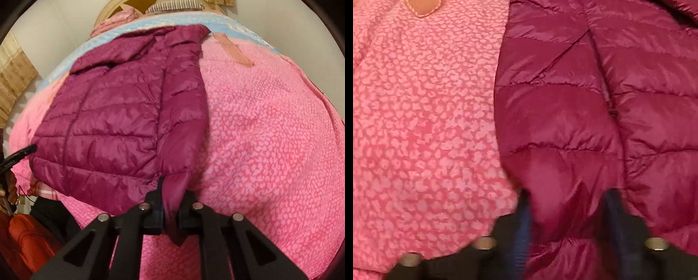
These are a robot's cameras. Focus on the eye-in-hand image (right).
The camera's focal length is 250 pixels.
camera depth of the pink patterned blanket at (401,115) (centimetres) ... 13.5
range the magenta quilted puffer jacket at (647,93) to the pink patterned blanket at (401,115) (centimetres) ... 16.0
d(the spot at pixel (492,212), the spot at pixel (659,278)) (centimetres) ... 8.8
